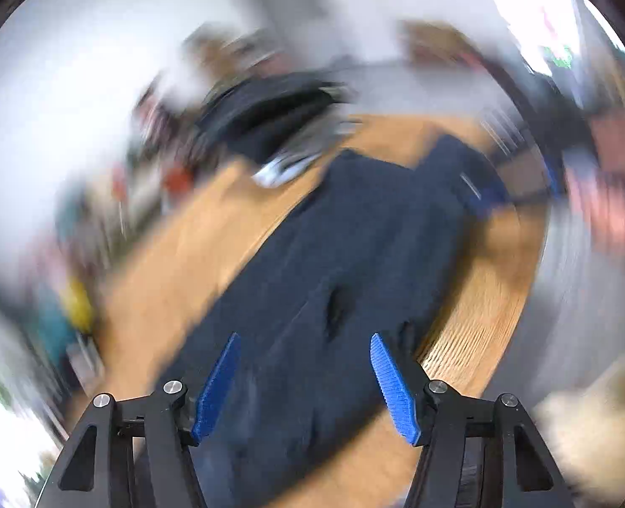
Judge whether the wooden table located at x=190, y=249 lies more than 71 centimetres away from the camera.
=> No.
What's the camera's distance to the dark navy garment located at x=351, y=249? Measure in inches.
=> 12.2 inches.
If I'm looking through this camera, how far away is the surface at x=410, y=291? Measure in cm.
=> 23.9 centimetres.
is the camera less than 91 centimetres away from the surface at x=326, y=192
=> Yes.
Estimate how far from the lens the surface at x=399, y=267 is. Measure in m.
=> 0.259 metres.
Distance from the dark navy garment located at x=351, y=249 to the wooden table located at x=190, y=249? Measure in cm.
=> 32.3 centimetres.
